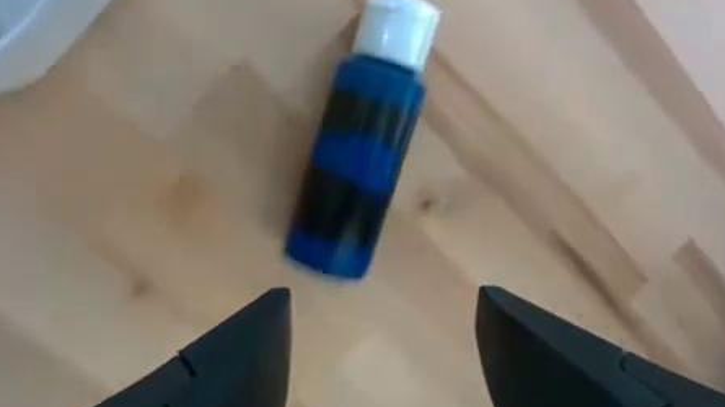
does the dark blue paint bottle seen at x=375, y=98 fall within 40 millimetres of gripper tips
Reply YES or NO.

NO

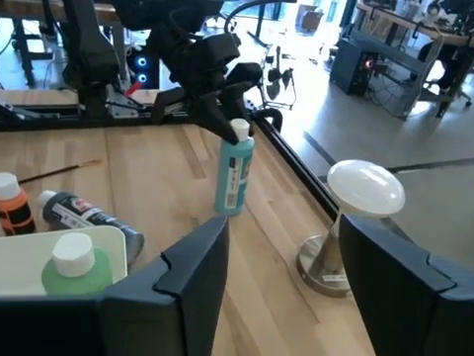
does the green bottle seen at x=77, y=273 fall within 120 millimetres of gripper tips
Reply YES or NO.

NO

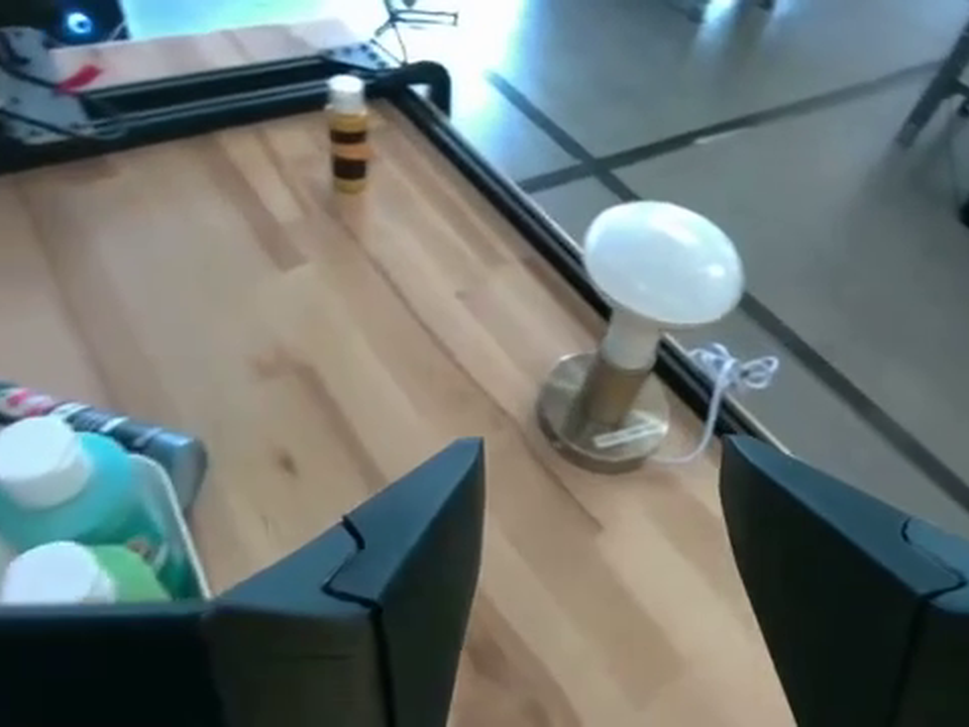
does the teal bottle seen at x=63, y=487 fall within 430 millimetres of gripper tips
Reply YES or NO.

YES

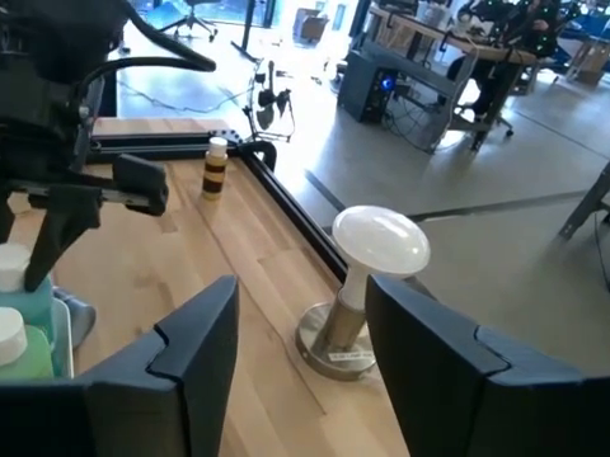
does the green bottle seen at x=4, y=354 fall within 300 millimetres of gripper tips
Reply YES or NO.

YES

